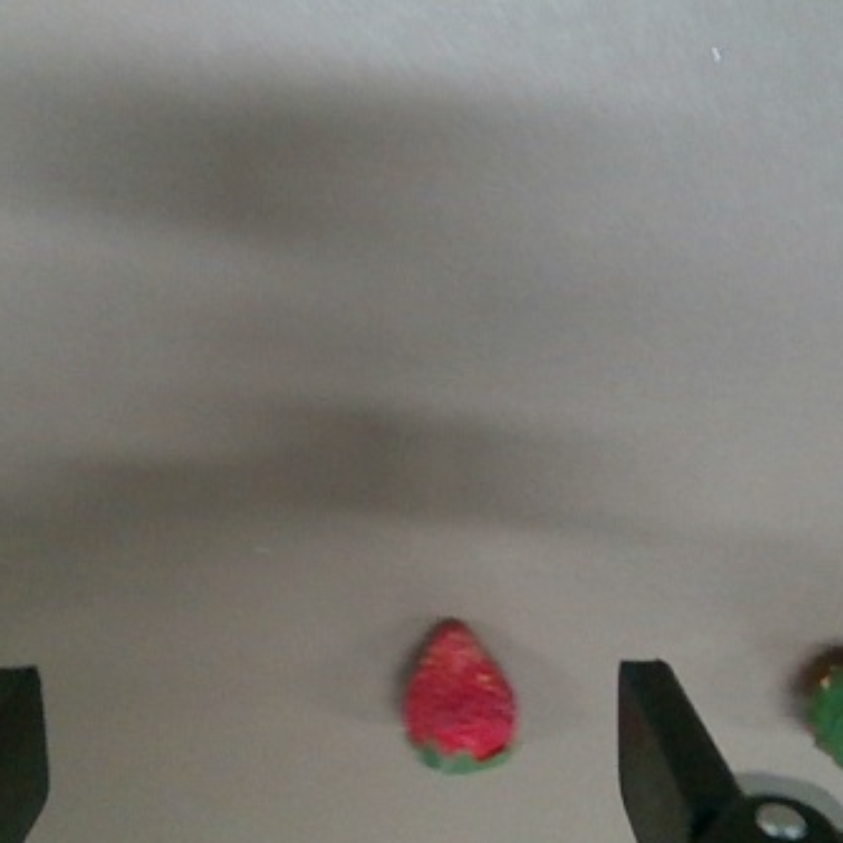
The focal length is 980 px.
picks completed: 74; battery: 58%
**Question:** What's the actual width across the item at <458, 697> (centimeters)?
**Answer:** 3.1 cm

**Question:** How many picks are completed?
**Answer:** 74 picks

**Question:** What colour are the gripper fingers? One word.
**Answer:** Black

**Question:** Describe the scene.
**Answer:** A red strawberry with a green end lies on a plain greyish surface, between two dark gripper fingers at the bottom of the view. Part of another object, green and dark, is cut off at the right edge. Soft shadows fall across the otherwise mostly empty surface.

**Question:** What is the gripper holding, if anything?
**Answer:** Nothing

